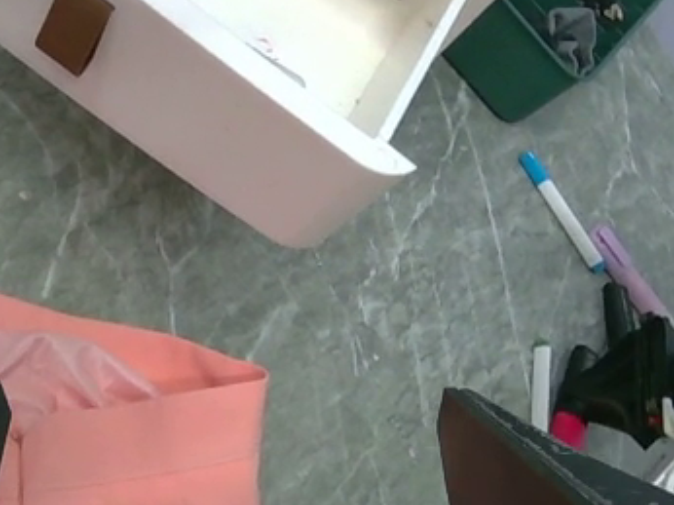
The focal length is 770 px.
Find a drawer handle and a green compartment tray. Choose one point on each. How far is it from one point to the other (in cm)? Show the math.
Drawer handle: pixel (78, 18), depth ≈ 28.0 cm
Green compartment tray: pixel (501, 53), depth ≈ 64.4 cm
Gap across the image ≈ 29.7 cm
Depth gap = 64.4 - 28.0 = 36.4 cm
Distance = √(gap across the image² + depth gap²) = √(29.7² + 36.4²) = 47.0 cm
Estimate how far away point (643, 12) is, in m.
0.72
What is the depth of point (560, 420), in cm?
57.2
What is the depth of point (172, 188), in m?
0.51
